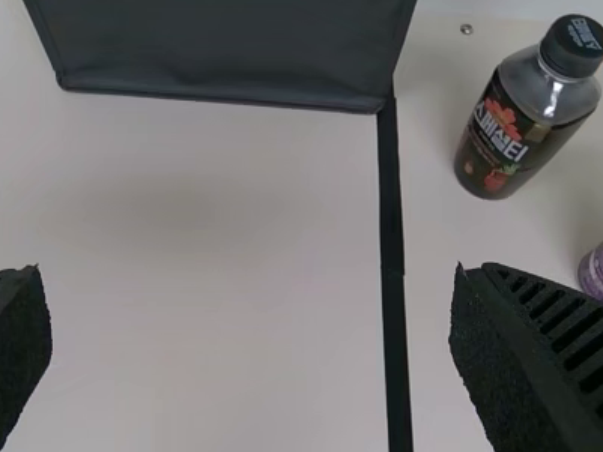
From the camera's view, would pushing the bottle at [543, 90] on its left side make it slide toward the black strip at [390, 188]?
no
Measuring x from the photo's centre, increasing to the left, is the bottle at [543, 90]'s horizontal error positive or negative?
negative
